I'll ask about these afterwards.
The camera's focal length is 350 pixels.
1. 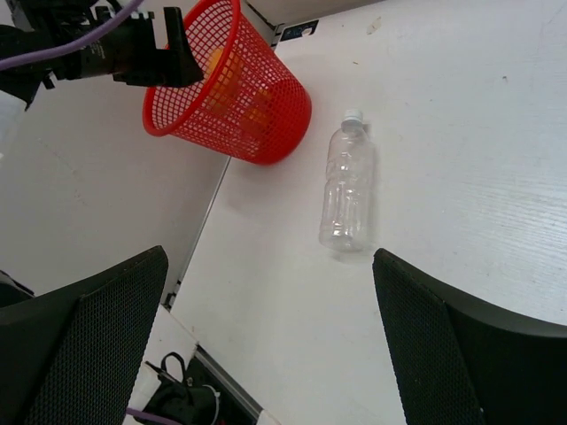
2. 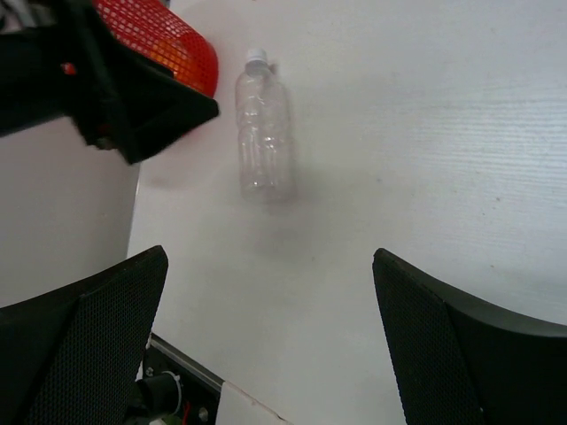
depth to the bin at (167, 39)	19.5 inches
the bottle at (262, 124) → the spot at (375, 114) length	6.4 inches
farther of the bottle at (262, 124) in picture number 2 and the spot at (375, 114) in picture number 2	the bottle at (262, 124) in picture number 2
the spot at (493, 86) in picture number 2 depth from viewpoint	12.4 inches
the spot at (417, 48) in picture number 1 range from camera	20.5 inches
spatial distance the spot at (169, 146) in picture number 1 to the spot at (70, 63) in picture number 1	15.5 inches
